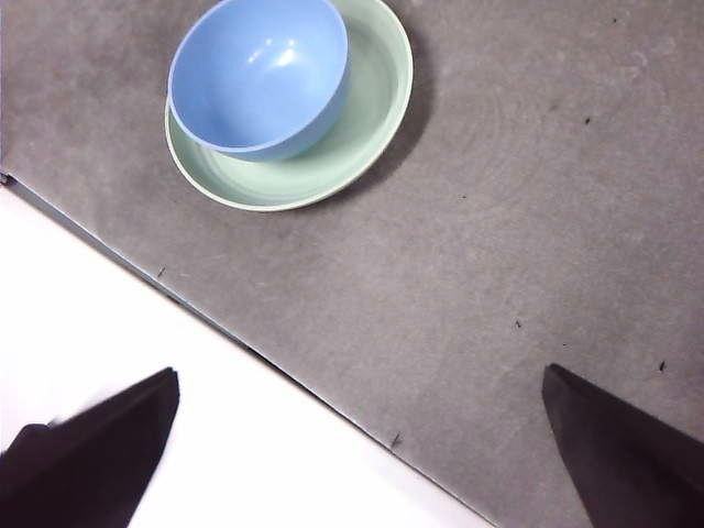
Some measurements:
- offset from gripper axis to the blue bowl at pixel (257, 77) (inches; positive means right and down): (-3.3, -2.6)
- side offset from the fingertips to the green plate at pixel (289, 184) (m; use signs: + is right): -0.055
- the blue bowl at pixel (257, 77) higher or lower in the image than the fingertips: higher
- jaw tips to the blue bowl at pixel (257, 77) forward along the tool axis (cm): 32.2
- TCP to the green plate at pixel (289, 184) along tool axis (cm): 27.0
